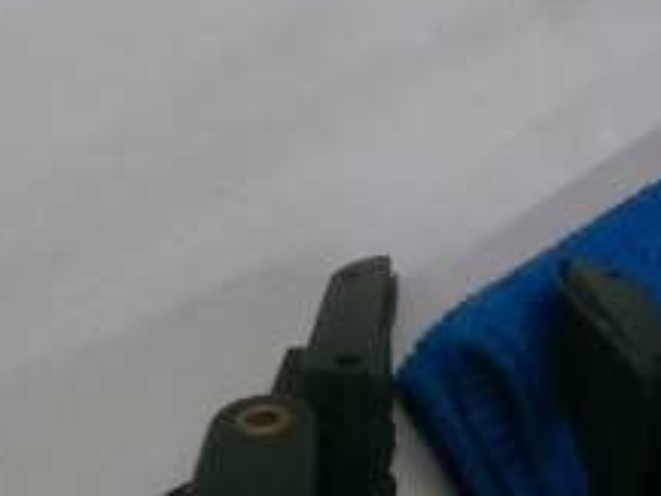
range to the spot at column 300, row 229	12.1 cm
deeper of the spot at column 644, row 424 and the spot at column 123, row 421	the spot at column 123, row 421
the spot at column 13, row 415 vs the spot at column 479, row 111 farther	the spot at column 479, row 111
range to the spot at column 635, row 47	15.2 cm
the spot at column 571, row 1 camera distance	15.5 cm
